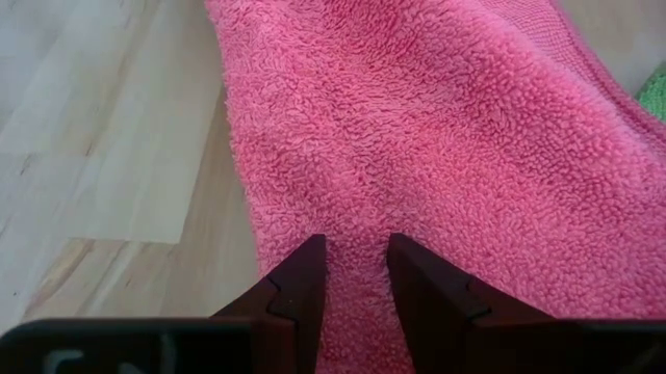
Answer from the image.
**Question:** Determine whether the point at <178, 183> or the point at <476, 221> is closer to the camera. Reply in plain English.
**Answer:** Pretty sure it's the point at <476, 221>.

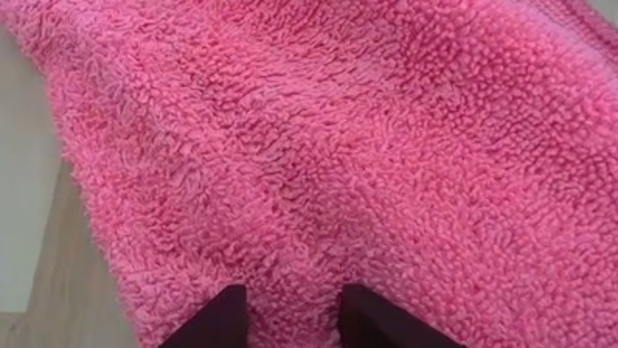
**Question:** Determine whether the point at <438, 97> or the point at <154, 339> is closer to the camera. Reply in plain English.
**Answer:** Pretty sure it's the point at <154, 339>.

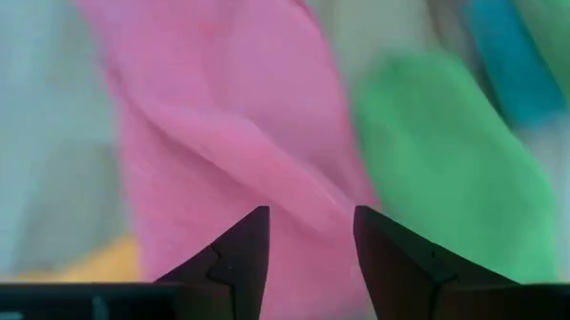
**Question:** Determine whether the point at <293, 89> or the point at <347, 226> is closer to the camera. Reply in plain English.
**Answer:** Pretty sure it's the point at <347, 226>.

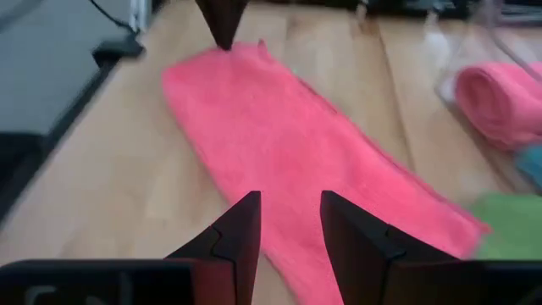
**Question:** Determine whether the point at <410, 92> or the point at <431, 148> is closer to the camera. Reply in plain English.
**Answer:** Pretty sure it's the point at <431, 148>.

